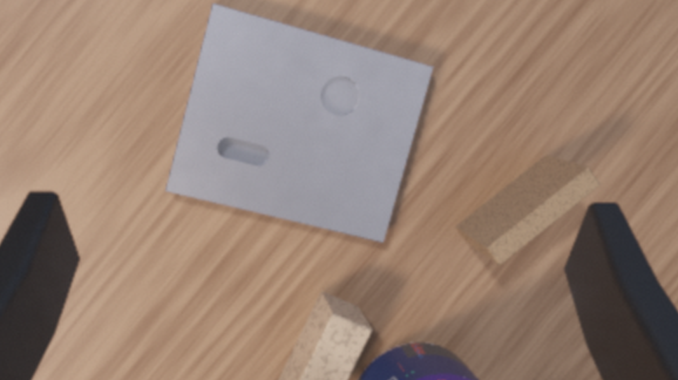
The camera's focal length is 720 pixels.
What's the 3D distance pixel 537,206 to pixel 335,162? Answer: 10.3 cm
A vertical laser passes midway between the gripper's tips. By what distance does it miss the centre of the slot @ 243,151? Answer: 1.2 cm
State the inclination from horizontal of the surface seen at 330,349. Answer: 0°
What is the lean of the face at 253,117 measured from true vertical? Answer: 90°
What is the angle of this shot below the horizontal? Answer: 75°
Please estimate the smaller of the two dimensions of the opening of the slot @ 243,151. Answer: 1.1 cm
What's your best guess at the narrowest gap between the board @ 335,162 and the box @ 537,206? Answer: 4.1 cm
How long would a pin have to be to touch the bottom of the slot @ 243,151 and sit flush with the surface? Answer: 0.9 cm
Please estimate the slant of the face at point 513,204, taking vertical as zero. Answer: 0°
